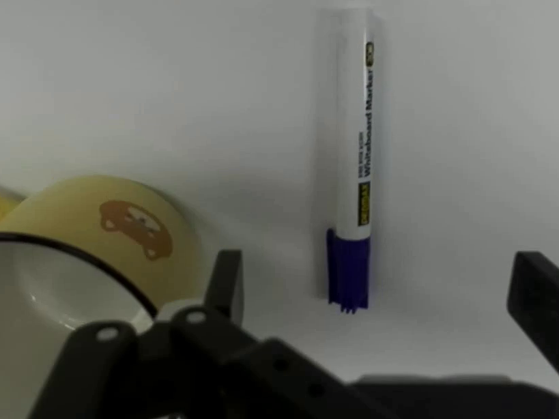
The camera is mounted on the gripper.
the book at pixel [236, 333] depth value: not visible
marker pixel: [353, 131]
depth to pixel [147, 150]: 21.9cm
